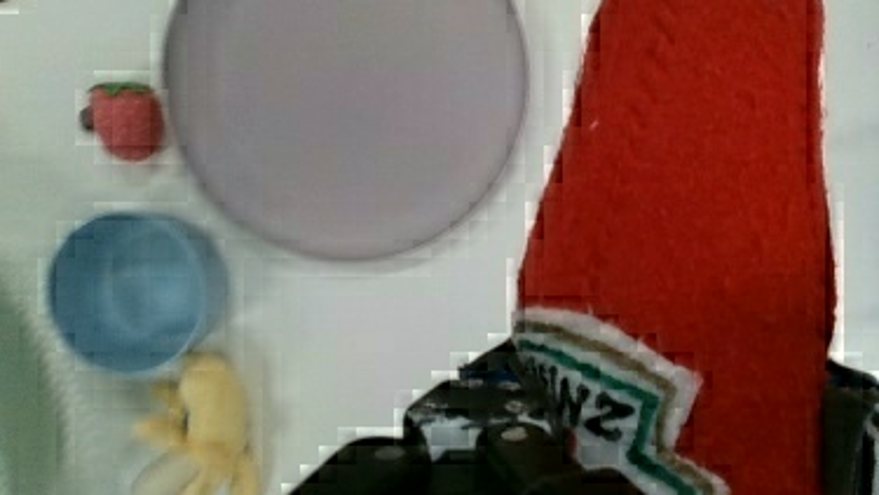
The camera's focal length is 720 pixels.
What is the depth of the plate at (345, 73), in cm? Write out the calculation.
True span ≈ 23.5 cm
Edges: (169, 109), (523, 109)
Span in pixels = 523 - 169 = 354 px
Depth = focal length · true span / span in pixels = 720 · 23.5 / 354 = 47.8 cm
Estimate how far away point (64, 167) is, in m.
0.487
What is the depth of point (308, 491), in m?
0.093
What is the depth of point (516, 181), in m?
0.497
